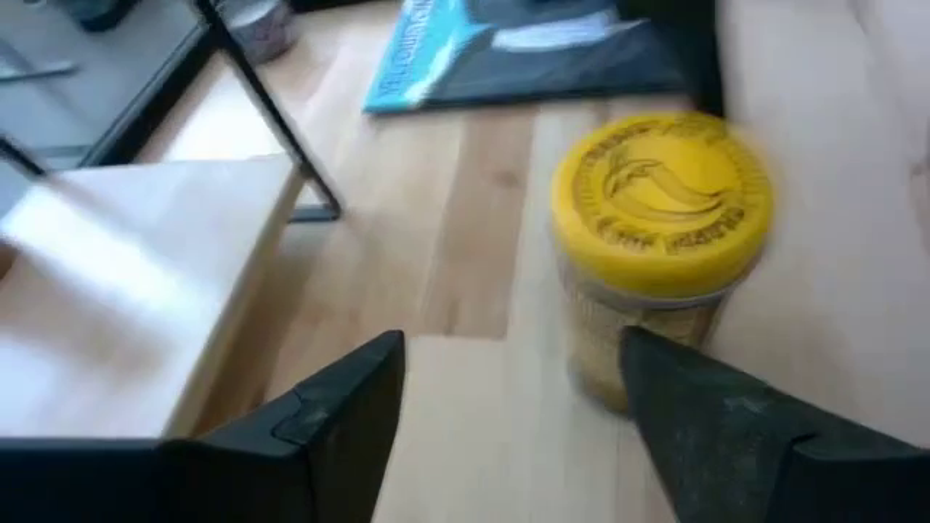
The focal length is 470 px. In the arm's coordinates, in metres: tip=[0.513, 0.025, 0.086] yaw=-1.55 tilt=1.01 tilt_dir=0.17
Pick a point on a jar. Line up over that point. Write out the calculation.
Jar: at (661, 218)
Where the gripper would land: (552, 456)
Gap right in the picture ≈ 0.036 m
Gap up in the picture ≈ 0.017 m
Picture right, in the arm's axes = (cos(yaw), sin(yaw)) = (cos(-1.55), sin(-1.55)) = (0.021, -1.000)
Picture up, in the arm's axes = (-sin(yaw), cos(yaw)) = (1.000, 0.021)
Move = gap right * picture right + gap up * picture up = 0.036 * (0.021, -1.000) + 0.017 * (1.000, 0.021) = (0.018, -0.036) m
Goal = tip + move = (0.513, 0.025) + (0.018, -0.036) = (0.531, -0.011) m
Length of the move = sqrt(0.018^2 + (-0.036)^2) = 0.040 m
Lined up before the move (within 0.02 m)? 0.040 >= 0.02, so no
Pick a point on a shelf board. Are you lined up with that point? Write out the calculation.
Shelf board: at (132, 292)
Where the gripper would land: (552, 456)
Gap right in the picture ≈ -0.184 m
Gap up in the picture ≈ 0.073 m
Picture right, in the arm's axes = (cos(yaw), sin(yaw)) = (cos(-1.55), sin(-1.55)) = (0.021, -1.000)
Picture up, in the arm's axes = (-sin(yaw), cos(yaw)) = (1.000, 0.021)
Move = gap right * picture right + gap up * picture up = -0.184 * (0.021, -1.000) + 0.073 * (1.000, 0.021) = (0.069, 0.186) m
Goal = tip + move = (0.513, 0.025) + (0.069, 0.186) = (0.582, 0.211) m
Length of the move = sqrt(0.069^2 + 0.186^2) = 0.198 m
Lined up (within 0.02 m)? 0.198 >= 0.02, so no
